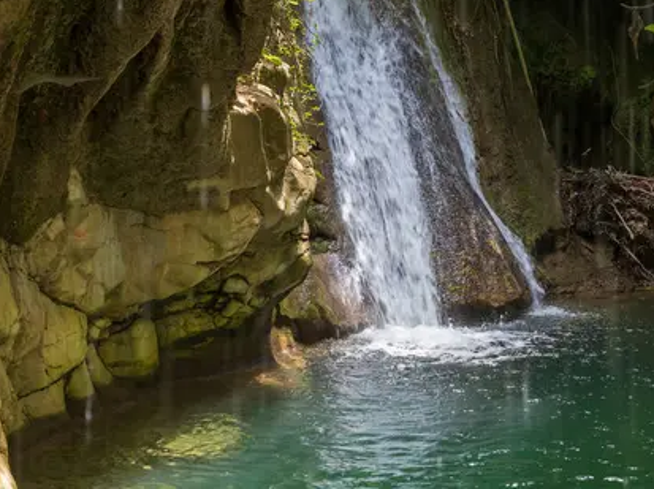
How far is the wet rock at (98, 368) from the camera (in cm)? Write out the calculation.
Endpoints: (88, 346), (111, 383)
Physical size ≈ 27.9 cm
Apparent size = √((111 - 88)² + (383 - 346)²) = 44 px
Focal length ≈ 920 px
Distance = focal length × physical size / apparent size = 920 × 27.9 / 44 = 583.4 cm
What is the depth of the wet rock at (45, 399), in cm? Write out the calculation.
Endpoints: (23, 413), (64, 394)
Physical size ≈ 25.6 cm
Apparent size = √((64 - 23)² + (413 - 394)²) = 45 px
Distance = focal length × physical size / apparent size = 920 × 25.6 / 45 = 523.4 cm
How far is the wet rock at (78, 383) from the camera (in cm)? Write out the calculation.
Endpoints: (84, 361), (84, 399)
Physical size ≈ 23.2 cm
Apparent size = 399 - 361 = 38 px
Distance = focal length × physical size / apparent size = 920 × 23.2 / 38 = 561.7 cm
